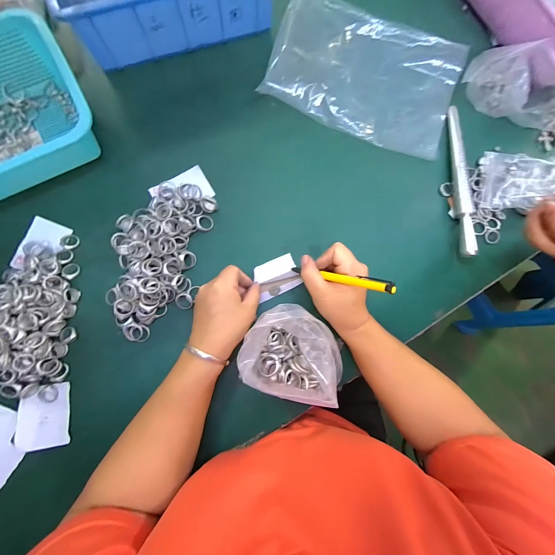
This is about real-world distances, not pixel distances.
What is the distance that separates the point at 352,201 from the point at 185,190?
0.26m

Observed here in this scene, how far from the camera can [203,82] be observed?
1.255 ft

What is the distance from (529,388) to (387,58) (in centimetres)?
126.6

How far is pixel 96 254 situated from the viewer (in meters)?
0.35

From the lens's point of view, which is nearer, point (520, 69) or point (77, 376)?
point (77, 376)

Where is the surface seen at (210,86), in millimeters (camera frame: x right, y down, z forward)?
(-103, -294, 383)

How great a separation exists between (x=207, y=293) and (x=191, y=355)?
0.07m

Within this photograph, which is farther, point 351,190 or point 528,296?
point 528,296

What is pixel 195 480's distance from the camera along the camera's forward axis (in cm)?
24.8

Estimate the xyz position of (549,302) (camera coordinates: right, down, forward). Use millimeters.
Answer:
(1028, 93, 938)

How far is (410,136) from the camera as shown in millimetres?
393

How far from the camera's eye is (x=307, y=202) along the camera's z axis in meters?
0.42

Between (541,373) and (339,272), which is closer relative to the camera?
(339,272)

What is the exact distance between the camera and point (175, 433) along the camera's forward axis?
26.0 centimetres

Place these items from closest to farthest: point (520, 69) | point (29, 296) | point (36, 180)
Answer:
point (29, 296) < point (36, 180) < point (520, 69)

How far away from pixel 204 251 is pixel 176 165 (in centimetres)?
15.0

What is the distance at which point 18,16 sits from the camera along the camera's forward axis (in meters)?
0.30

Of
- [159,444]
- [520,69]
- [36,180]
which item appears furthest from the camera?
[520,69]

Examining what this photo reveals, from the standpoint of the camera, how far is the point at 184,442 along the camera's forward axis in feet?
0.86

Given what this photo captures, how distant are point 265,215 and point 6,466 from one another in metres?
0.47

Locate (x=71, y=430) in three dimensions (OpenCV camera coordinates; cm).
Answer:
(-26.1, 19.3, 31.3)

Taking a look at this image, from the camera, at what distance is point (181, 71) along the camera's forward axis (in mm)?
384
